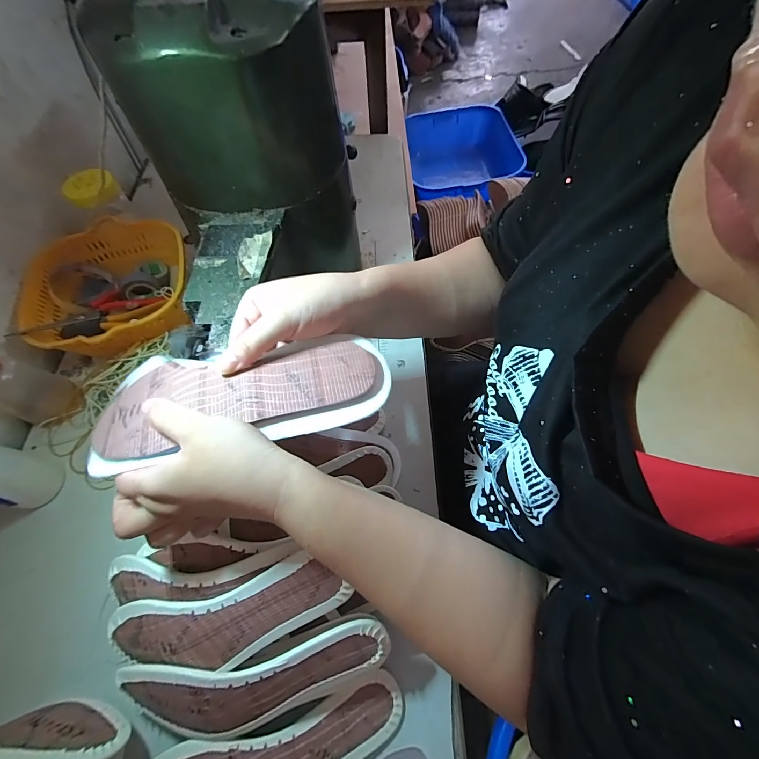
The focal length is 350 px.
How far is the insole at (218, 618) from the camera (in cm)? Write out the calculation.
Edges: (123, 654), (351, 587)
True size ≈ 19.0 cm
Apparent size = √((351 - 123)² + (654 - 587)²) = 238 px
Depth = focal length × true size / apparent size = 350 × 19.0 / 238 = 27.9 cm
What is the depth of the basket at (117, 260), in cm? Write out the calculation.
Edges: (14, 318), (188, 318)
True size ≈ 25.9 cm
Apparent size = 188 - 14 = 174 px
Depth = focal length × true size / apparent size = 350 × 25.9 / 174 = 52.1 cm
